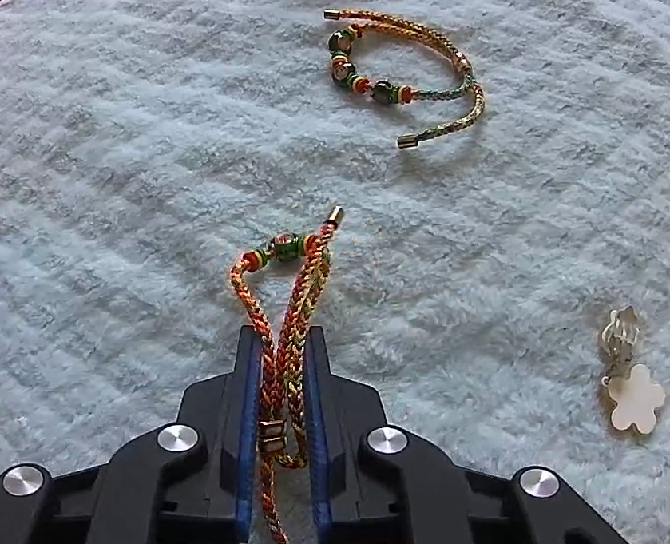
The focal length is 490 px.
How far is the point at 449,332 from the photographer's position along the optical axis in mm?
133

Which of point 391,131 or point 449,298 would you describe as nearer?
point 449,298

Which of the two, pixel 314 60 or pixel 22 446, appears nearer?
pixel 22 446

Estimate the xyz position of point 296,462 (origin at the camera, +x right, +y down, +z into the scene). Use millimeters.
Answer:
(-9, 48, 117)

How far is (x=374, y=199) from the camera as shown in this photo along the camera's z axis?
15.2 centimetres

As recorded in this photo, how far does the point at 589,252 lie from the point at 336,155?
0.291 ft

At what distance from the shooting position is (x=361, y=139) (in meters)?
0.162

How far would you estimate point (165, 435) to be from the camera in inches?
3.12

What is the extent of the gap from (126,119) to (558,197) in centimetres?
16.3

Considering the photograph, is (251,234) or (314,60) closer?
(251,234)

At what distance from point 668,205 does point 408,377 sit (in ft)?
0.359

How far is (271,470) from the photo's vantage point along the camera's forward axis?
120 mm

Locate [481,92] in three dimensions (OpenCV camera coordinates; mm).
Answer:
(54, -63, 163)

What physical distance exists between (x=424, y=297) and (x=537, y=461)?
5.6 cm

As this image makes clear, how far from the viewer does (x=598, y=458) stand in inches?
4.46

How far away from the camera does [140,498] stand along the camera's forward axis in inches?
2.54

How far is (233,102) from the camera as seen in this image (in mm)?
176
